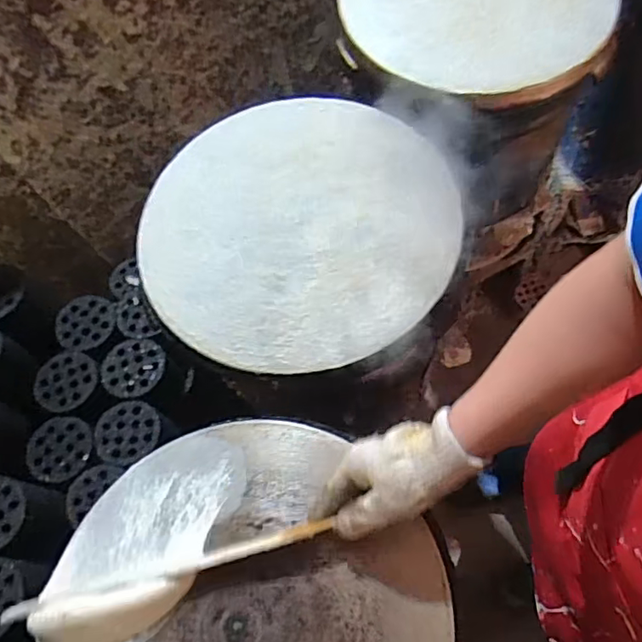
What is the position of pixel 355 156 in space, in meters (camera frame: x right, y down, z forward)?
(0.046, -0.205, 0.720)

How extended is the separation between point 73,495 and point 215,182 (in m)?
0.498

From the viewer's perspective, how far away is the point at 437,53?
2.570 feet

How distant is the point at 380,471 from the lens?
1.458ft

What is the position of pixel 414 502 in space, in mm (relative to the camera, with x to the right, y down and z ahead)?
(76, 148, 434)

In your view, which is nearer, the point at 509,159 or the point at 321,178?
the point at 321,178

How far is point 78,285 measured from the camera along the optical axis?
1225 mm

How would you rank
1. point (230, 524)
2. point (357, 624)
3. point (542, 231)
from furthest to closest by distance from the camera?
1. point (542, 231)
2. point (230, 524)
3. point (357, 624)

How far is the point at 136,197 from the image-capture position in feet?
4.536

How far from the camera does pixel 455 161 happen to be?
62.4cm

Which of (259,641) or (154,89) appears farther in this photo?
(154,89)

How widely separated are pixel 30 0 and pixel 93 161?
1.097 feet

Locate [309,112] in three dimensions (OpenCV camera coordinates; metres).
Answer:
(-0.012, -0.273, 0.770)

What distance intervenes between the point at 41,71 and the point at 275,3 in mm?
444

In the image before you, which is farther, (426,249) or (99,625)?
(426,249)

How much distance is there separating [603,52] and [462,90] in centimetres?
20.0

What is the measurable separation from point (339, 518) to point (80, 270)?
3.008 ft

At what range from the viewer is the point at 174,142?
1312mm

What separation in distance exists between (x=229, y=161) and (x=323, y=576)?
518 millimetres

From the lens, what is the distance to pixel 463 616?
1.150 m

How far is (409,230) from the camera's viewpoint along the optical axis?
25.71 inches

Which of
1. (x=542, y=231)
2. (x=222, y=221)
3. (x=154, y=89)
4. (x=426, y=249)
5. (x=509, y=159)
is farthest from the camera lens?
(x=542, y=231)

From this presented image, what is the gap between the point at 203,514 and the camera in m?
0.548
